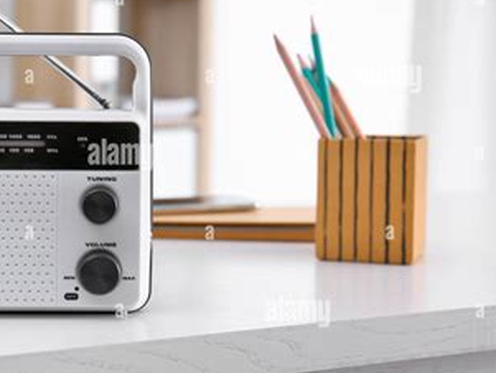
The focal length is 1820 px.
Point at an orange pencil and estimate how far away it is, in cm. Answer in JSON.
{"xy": [302, 89], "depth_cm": 146.5}
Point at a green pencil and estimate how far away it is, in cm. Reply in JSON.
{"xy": [322, 81], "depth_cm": 145.9}
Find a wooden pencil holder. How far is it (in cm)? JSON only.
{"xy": [371, 198], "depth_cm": 140.6}
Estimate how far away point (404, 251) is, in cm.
139.9
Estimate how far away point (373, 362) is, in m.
1.185
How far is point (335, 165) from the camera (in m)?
1.414
